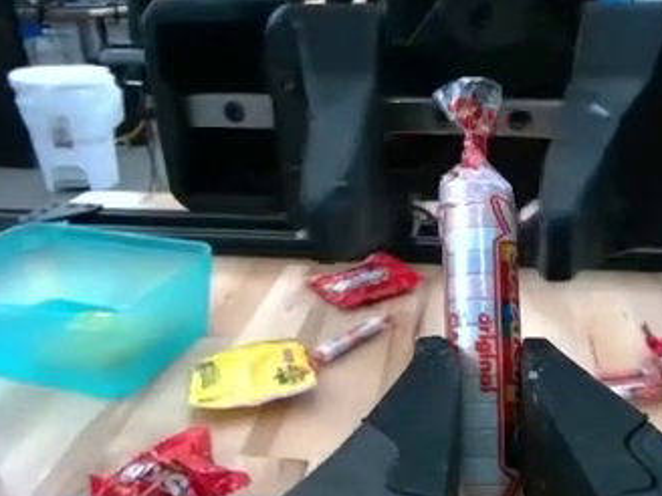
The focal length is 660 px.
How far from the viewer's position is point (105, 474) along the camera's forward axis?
0.387m

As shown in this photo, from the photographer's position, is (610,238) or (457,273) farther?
(610,238)

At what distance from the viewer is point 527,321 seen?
20.02 inches

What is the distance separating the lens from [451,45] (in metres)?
0.173

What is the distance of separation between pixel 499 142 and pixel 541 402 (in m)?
0.107

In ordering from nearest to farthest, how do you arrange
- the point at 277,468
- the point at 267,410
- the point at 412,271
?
1. the point at 277,468
2. the point at 267,410
3. the point at 412,271

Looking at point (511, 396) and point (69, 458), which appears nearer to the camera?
point (511, 396)

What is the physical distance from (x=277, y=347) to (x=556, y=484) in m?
0.407

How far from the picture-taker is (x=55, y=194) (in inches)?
143.43

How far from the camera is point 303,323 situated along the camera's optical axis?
530 mm

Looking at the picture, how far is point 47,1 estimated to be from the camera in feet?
13.512

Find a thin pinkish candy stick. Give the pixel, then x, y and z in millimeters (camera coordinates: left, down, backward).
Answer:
(475, 297), at (-22, 8, -99)

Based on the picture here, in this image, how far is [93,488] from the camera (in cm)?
36.5

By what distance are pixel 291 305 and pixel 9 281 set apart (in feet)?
0.737

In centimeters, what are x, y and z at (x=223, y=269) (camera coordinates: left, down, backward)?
(9.8, 2.0, -63.2)

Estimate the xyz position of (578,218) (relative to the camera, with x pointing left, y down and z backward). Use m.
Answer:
(-0.038, -0.004, -0.096)

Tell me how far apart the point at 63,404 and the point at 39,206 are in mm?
3264

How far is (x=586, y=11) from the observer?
138mm
